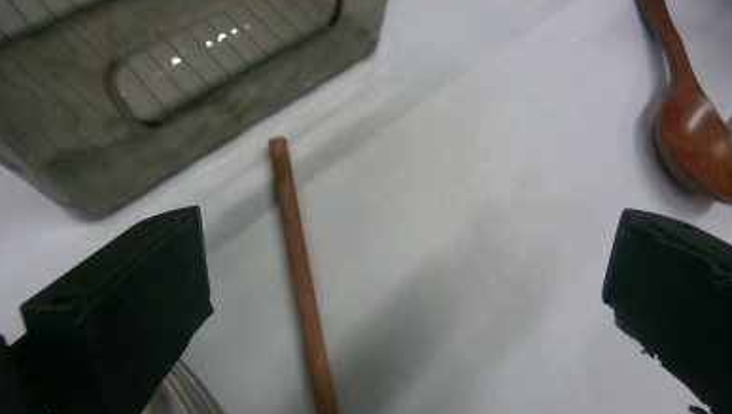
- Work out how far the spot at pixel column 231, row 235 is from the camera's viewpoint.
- 6.0 inches.
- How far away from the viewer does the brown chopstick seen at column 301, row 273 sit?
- 5.8 inches.
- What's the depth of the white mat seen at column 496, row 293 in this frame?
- 6.2 inches.
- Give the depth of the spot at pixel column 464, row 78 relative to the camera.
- 7.9 inches.
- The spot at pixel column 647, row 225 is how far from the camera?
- 3.1 inches.
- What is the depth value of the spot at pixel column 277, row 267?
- 5.9 inches.
